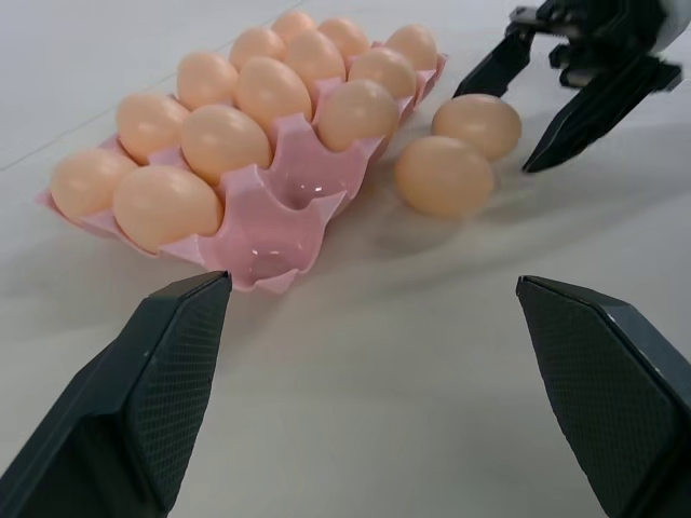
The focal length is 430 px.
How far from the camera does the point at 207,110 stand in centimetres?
18.7

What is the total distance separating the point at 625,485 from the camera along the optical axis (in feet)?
0.21

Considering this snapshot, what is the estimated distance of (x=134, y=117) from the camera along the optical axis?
194 millimetres

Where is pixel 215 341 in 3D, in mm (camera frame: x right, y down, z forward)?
(-28, 18, 93)

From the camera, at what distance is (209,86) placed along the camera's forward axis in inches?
8.47

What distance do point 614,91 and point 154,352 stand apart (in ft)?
0.73

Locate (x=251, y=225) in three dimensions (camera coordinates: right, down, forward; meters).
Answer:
(-0.040, -0.016, 0.183)

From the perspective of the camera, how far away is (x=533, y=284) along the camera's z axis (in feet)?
0.32

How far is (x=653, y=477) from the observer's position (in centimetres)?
6.0

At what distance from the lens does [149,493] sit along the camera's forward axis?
63 millimetres

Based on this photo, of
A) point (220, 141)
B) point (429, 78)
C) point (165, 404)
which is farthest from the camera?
point (429, 78)

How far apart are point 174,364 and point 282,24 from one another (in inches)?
10.55

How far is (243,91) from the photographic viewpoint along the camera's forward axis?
209mm

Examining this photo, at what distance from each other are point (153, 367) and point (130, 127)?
16.9cm

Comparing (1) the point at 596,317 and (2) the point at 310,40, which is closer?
(1) the point at 596,317

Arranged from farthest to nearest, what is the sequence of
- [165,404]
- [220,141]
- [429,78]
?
[429,78], [220,141], [165,404]

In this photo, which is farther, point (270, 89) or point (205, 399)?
point (270, 89)

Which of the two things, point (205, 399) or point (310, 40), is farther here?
point (310, 40)

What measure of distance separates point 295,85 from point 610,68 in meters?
0.15

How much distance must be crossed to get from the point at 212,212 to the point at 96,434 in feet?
0.43

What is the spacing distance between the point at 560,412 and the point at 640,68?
18.7 cm

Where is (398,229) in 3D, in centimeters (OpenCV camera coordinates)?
(2.8, -1.6, 21.8)

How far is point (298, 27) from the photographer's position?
270 millimetres
